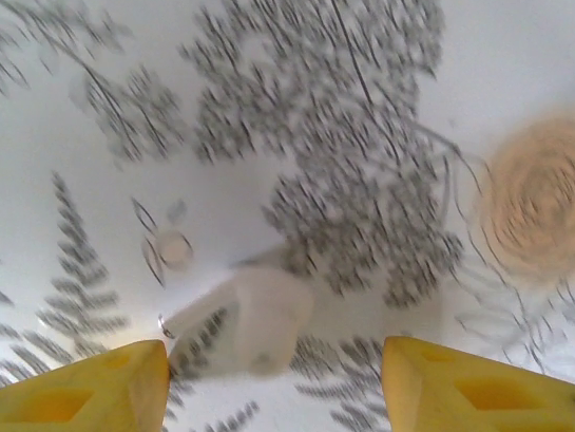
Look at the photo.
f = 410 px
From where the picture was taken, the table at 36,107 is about 8 centimeters away.
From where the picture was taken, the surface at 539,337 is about 11 centimeters away.
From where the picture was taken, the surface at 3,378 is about 9 centimeters away.
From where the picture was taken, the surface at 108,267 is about 9 centimeters away.
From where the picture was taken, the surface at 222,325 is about 10 centimeters away.
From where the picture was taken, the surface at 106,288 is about 9 centimeters away.
